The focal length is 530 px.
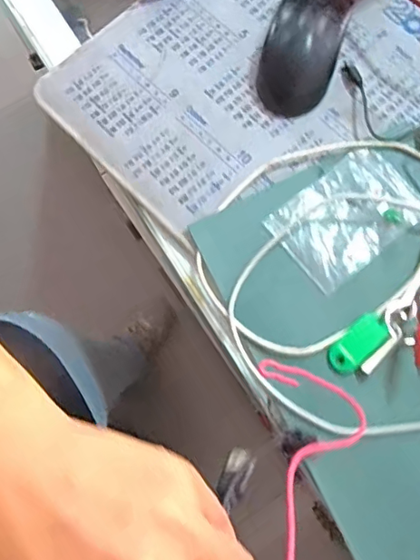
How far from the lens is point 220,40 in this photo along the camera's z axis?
42.5 centimetres

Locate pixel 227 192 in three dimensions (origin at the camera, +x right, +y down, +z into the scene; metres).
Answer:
(0.013, -0.066, 0.396)

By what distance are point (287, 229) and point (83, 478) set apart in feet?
0.823

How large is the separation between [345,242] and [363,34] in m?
0.177

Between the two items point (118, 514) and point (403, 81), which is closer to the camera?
point (118, 514)

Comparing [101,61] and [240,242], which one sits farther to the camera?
[101,61]

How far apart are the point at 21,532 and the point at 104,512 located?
0.023 meters

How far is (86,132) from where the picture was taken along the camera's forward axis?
1.363ft

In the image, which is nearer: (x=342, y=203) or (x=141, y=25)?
(x=342, y=203)

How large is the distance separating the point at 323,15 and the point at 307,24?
14 mm

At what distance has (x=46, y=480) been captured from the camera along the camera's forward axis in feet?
0.536

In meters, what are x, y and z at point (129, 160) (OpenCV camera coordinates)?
(-0.061, -0.093, 0.409)

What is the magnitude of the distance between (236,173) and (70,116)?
140 mm

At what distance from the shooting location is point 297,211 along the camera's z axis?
38.4 cm

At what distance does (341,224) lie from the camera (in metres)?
0.381

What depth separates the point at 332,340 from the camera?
0.361m

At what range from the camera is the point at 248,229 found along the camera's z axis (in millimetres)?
386

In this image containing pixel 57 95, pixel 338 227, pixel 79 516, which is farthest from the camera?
pixel 57 95

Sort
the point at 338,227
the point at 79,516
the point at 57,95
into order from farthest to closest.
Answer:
the point at 57,95
the point at 338,227
the point at 79,516

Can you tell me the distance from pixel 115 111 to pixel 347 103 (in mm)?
182

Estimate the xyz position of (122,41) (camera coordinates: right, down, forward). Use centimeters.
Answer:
(-7.1, -19.6, 43.2)

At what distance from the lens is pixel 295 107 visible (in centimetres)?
40.8

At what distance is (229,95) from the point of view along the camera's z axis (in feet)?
1.364
